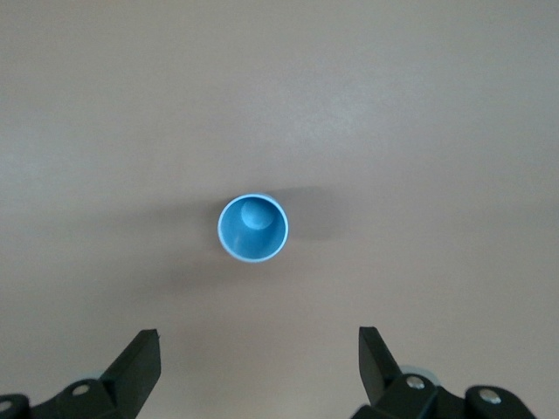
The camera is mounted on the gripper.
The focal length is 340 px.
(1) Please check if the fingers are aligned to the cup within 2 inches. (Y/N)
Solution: Y.
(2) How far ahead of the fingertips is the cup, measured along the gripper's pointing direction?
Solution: 12.5 inches.
